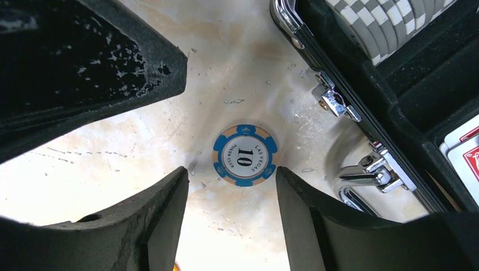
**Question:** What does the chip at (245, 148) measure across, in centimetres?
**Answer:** ~4.0 centimetres

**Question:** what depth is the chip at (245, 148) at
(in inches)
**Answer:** ~5.8 inches

